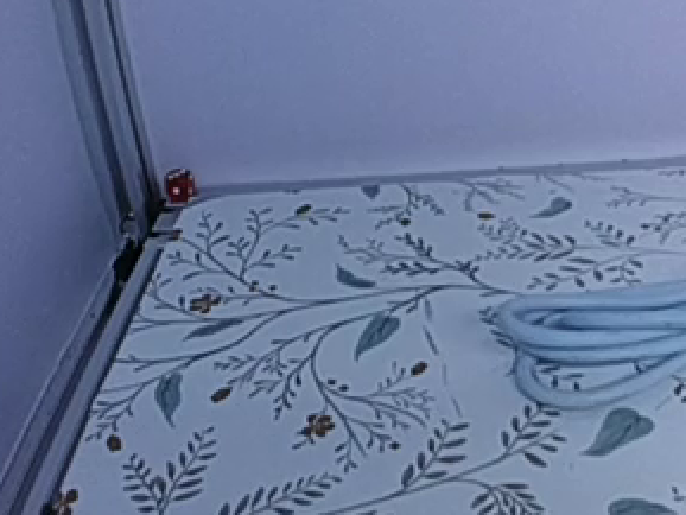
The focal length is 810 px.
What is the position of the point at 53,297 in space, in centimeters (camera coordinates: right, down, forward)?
(-16.0, 2.4, 43.0)

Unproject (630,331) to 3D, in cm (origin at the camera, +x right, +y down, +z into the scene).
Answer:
(11.4, 3.1, 30.8)

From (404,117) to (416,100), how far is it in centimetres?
1.3

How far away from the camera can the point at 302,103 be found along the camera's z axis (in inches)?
19.47

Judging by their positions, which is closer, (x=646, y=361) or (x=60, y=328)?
(x=646, y=361)

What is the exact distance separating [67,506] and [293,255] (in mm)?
183

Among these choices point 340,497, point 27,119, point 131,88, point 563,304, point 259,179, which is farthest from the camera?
point 259,179

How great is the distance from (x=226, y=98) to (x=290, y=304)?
0.169 metres

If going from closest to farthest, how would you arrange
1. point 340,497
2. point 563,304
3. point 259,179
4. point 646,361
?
1. point 340,497
2. point 646,361
3. point 563,304
4. point 259,179

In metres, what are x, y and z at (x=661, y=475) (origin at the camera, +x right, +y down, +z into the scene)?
(0.113, 0.081, 0.271)

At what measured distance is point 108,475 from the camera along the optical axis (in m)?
0.307

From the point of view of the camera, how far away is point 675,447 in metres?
0.282

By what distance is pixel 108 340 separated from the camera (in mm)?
394

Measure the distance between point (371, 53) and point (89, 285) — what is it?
0.717 ft

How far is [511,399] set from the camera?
12.50 inches

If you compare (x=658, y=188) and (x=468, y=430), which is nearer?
(x=468, y=430)

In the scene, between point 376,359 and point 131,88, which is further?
point 131,88

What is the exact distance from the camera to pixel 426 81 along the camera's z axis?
1.573ft

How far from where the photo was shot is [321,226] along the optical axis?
44.5 centimetres

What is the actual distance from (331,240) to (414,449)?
0.158m

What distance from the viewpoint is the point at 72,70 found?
461 millimetres

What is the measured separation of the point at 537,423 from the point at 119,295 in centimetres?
23.3

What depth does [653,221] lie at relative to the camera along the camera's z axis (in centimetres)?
40.8
